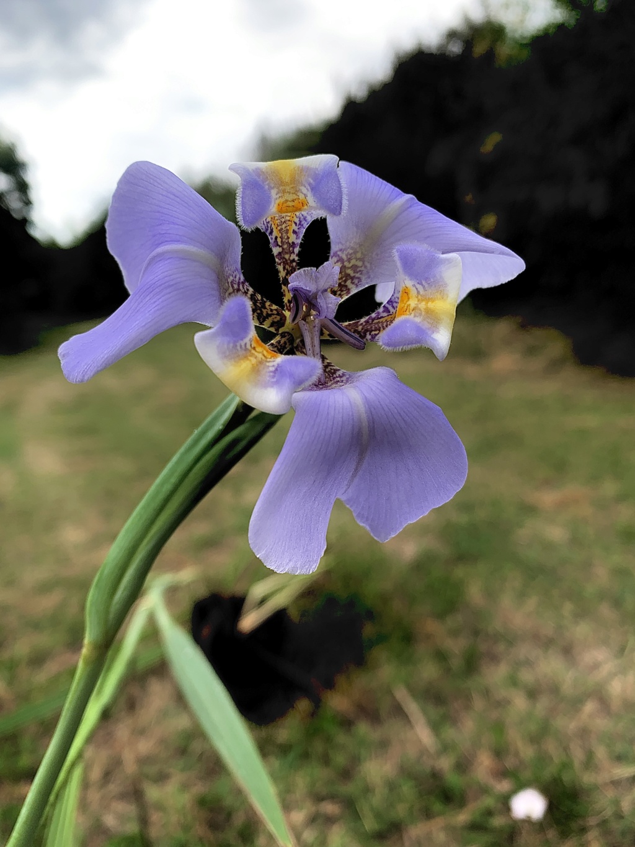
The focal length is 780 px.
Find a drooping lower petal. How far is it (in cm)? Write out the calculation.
Position in the image: (354, 468)
Edges: (250, 540), (438, 408)
Apparent size = √((438 − 250)² + (540 − 408)²) = 230 px
Physical size ≈ 3.4 cm
Distance from the camera = focal length × physical size / apparent size = 780 × 3.4 / 230 = 11.5 cm
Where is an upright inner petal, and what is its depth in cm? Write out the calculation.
Position in the image: (287, 202)
Edges: (285, 304), (307, 157)
Apparent size = √((307 − 285)² + (304 − 157)²) = 149 px
Physical size ≈ 2.6 cm
Distance from the camera = focal length × physical size / apparent size = 780 × 2.6 / 149 = 13.6 cm
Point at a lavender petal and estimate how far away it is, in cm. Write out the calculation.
Position in the image: (405, 224)
Edges: (327, 216), (521, 268)
Apparent size = √((521 − 327)² + (268 − 216)²) = 201 px
Physical size ≈ 3.6 cm
Distance from the camera = focal length × physical size / apparent size = 780 × 3.6 / 201 = 14.0 cm
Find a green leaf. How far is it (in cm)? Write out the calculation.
Position in the image: (103, 692)
Edges: (53, 798), (146, 602)
Apparent size = √((146 − 53)² + (798 − 602)²) = 217 px
Physical size ≈ 4.8 cm
Distance from the camera = focal length × physical size / apparent size = 780 × 4.8 / 217 = 17.3 cm
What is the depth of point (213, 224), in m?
0.123
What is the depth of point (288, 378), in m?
0.115
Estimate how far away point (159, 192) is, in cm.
11.9
